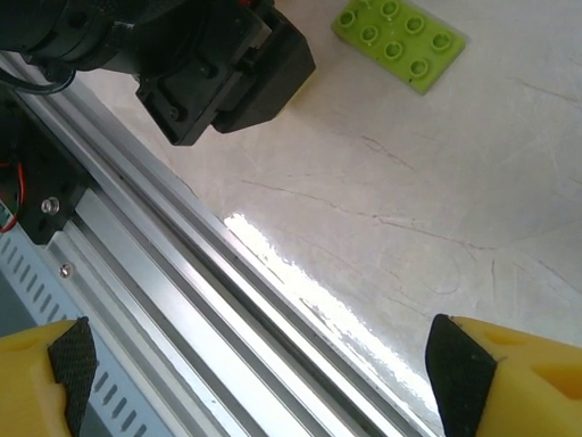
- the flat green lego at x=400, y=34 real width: 3.4 cm
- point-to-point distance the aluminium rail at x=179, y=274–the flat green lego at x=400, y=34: 19.4 cm
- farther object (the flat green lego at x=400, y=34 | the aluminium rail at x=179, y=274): the aluminium rail
